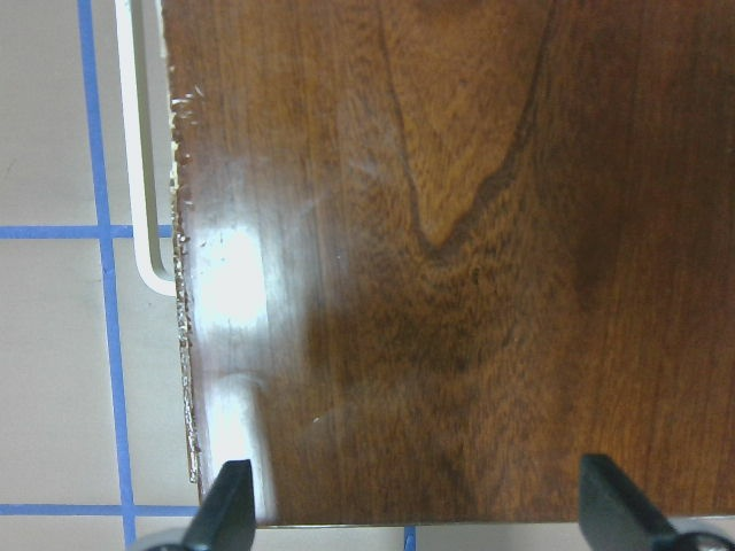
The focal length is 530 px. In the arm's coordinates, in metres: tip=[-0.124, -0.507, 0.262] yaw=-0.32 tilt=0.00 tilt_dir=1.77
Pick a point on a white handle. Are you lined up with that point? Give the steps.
White handle: pixel (144, 172)
Where the gripper would land: (402, 403)
Error right in the image ~ -0.123 m
Error up in the image ~ 0.100 m
Image right, in the arm's axes = (cos(yaw), sin(yaw)) = (cos(-0.32), sin(-0.32)) = (0.949, -0.315)
Image up, in the arm's axes = (-sin(yaw), cos(yaw)) = (0.315, 0.949)
Move = error right * image right + error up * image up = -0.123 * (0.949, -0.315) + 0.100 * (0.315, 0.949) = (-0.085, 0.134) m
New position = tip + move = (-0.124, -0.507) + (-0.085, 0.134) = (-0.209, -0.373) m
Distance to move = sqrt((-0.085)**2 + 0.134**2) = 0.159 m
Lined up (within 0.02 m)? 0.159 >= 0.02, so no
